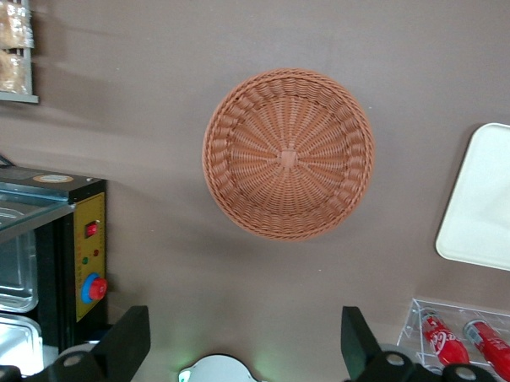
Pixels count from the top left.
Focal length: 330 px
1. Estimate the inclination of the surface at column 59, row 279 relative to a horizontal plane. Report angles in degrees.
19
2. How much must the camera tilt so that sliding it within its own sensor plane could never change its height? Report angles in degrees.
13
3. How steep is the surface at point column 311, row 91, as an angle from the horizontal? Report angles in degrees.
53
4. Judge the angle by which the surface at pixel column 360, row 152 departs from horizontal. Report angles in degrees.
62
